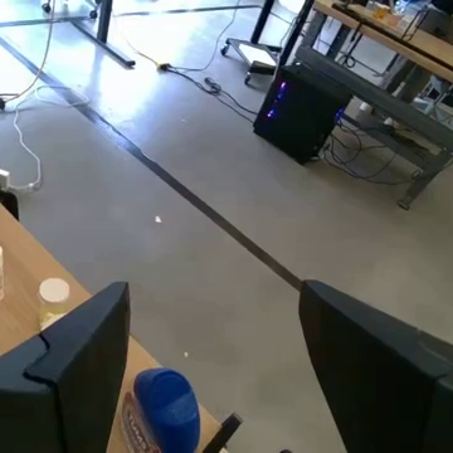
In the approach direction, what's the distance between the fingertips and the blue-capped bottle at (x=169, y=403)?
That'd be 13.7 centimetres.
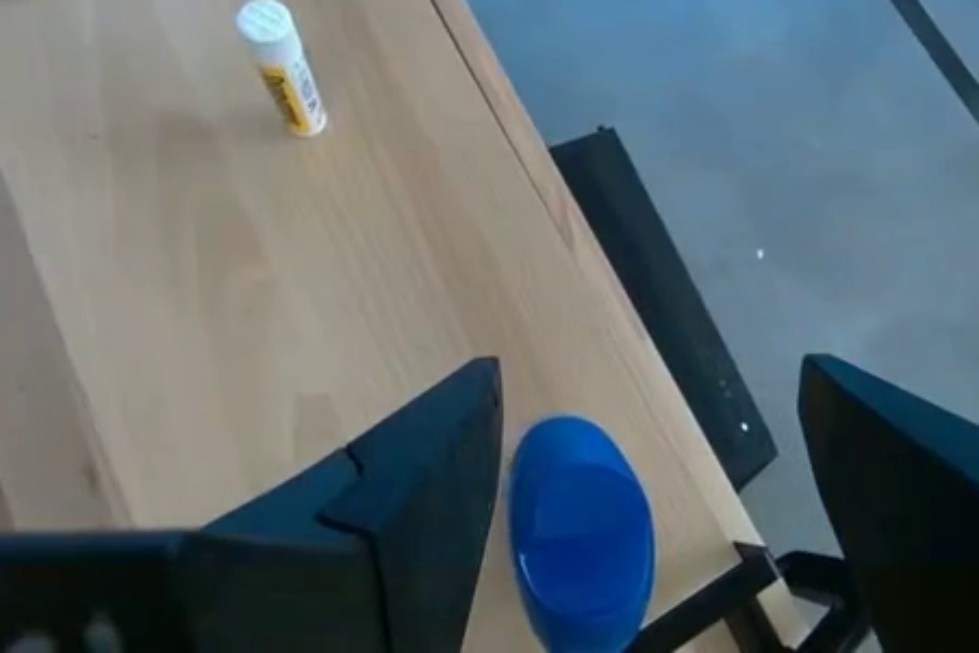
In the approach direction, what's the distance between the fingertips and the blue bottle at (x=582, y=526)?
That'd be 5.9 centimetres.
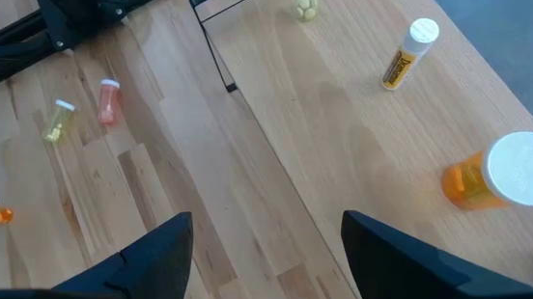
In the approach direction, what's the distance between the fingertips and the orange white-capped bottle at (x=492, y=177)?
That'd be 7.7 centimetres.
